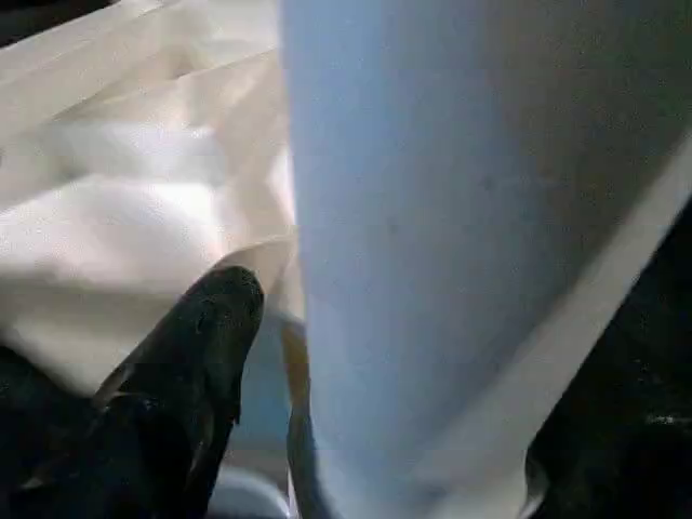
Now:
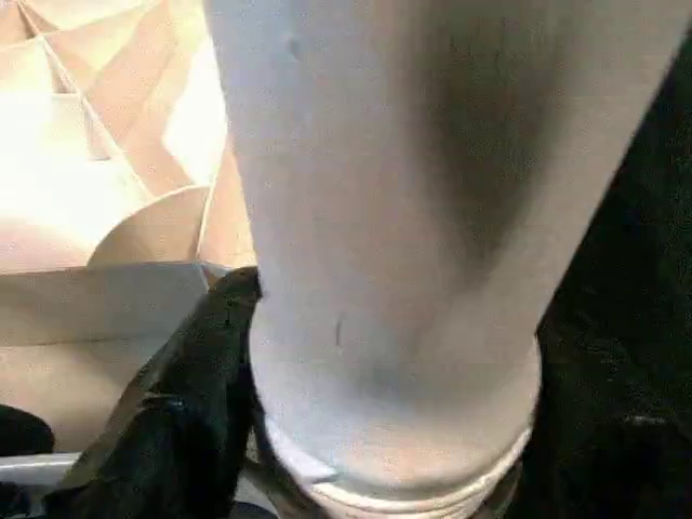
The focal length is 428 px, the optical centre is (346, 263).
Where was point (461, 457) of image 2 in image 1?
out of view
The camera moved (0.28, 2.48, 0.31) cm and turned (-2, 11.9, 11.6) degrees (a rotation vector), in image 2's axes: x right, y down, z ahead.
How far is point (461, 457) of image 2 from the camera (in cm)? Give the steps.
Same point in image 1: out of view, so can't triangulate
Depth by eye ≈ 7.1 cm
